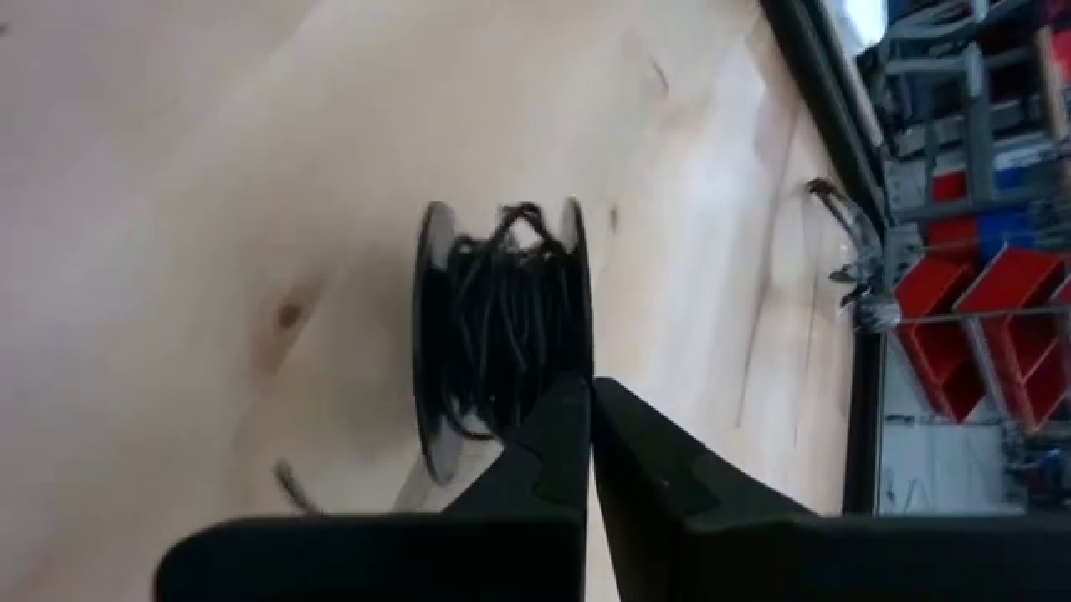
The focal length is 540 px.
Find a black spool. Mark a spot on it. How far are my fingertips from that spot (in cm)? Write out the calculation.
Where the fingertips would meet: at (590, 396), depth: about 10.9 cm
Black spool: at (429, 350), depth: about 12.2 cm
Ahead = object depth - fingertip depth = 12.2 - 10.9 = 1.3 cm
Right of the fingertips: about -3.5 cm
Down from the fingertips: about -0.8 cm
Straight-line distance = sqrt(ahead^2 + right^2 + down^2) = sqrt(1.3^2 + (-3.5)^2 + (-0.8)^2) = 3.8 cm
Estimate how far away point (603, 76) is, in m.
0.236
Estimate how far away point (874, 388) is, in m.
0.438
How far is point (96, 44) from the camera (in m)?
0.109
